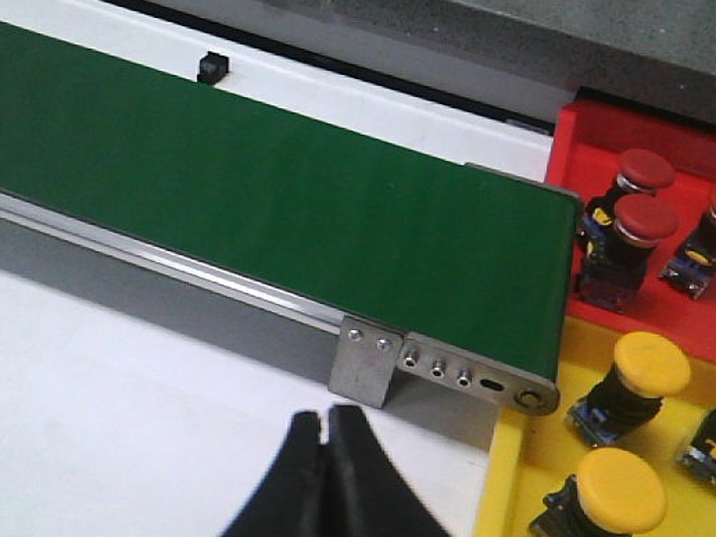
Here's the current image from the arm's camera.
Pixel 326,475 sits 9 cm from the camera.
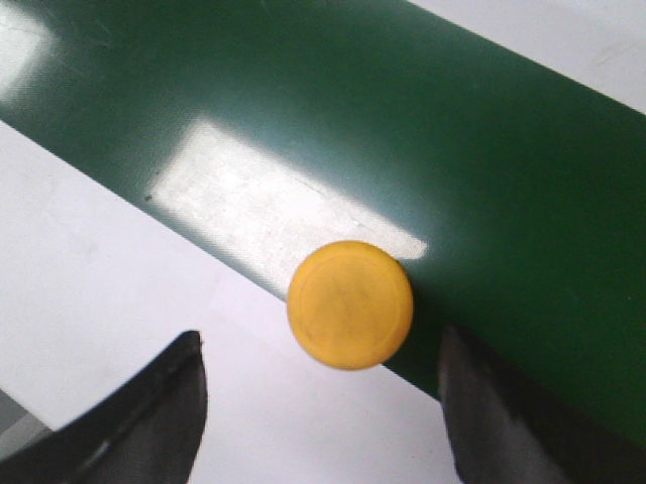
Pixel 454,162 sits 22 cm from the camera.
